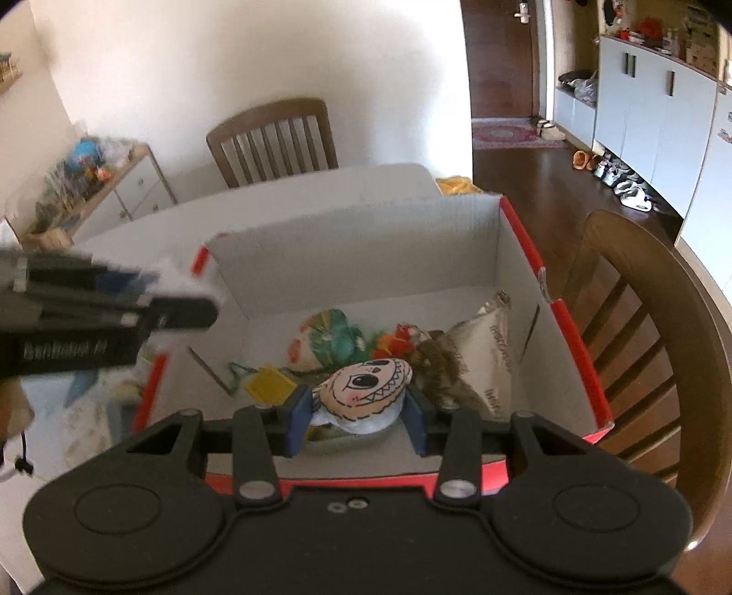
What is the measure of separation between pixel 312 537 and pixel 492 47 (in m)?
3.033

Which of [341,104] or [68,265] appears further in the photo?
[341,104]

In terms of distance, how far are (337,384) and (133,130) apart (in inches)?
59.39

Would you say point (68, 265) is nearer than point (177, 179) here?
Yes

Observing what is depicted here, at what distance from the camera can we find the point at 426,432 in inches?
3.75

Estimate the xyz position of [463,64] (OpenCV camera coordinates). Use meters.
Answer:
(0.369, -0.877, 0.928)

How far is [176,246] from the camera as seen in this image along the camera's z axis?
1.716 feet

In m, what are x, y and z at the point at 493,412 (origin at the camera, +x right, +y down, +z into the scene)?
(0.088, 0.065, 0.205)

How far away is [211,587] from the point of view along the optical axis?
3.2 centimetres

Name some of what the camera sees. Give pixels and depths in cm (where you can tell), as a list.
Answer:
- cartoon-face plush toy (366, 382): 13.2 cm
- wooden chair (695, 343)
- yellow block (270, 387): 26.0 cm
- printed packet (494, 348): 22.7 cm

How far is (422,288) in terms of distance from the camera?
0.341 metres

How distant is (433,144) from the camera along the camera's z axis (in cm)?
118.6

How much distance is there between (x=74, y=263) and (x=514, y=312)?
32.6 cm

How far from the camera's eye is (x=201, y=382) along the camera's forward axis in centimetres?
25.8

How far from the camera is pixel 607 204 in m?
1.549

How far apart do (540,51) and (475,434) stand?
10.229 ft

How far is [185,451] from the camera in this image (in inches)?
2.61

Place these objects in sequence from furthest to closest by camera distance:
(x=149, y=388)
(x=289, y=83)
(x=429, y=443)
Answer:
(x=289, y=83) → (x=149, y=388) → (x=429, y=443)
